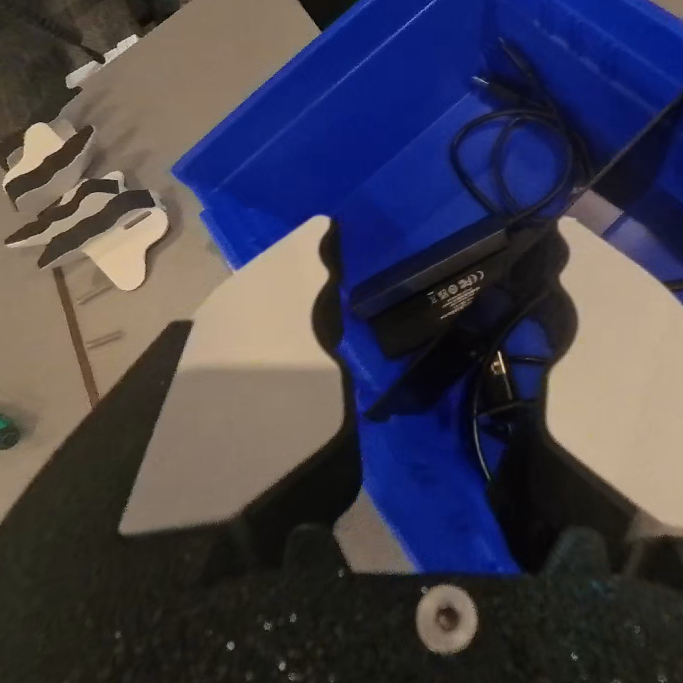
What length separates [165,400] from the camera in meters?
0.09

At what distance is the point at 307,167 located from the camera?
0.31 metres

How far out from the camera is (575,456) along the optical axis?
6.8cm

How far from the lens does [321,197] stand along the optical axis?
1.095 feet

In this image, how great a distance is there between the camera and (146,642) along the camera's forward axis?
5.8cm

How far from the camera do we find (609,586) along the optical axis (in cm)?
5.3

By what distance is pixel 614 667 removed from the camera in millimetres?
48
